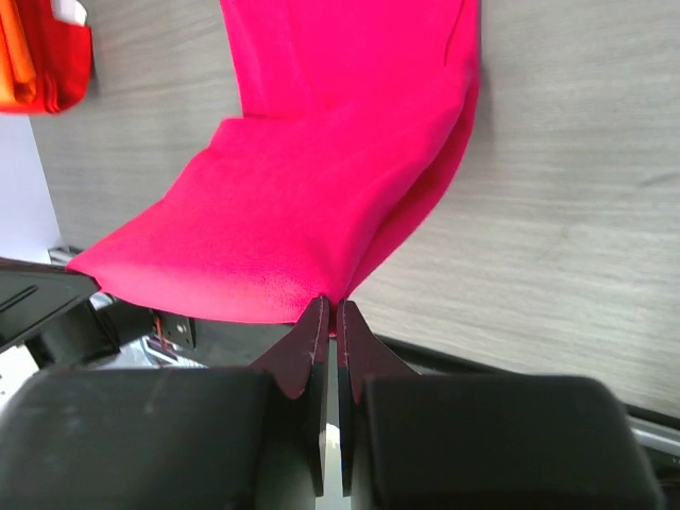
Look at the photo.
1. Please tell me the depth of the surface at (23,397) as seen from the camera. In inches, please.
1.3in
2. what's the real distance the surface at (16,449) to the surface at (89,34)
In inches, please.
23.6in
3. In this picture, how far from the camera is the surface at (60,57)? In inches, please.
18.8in
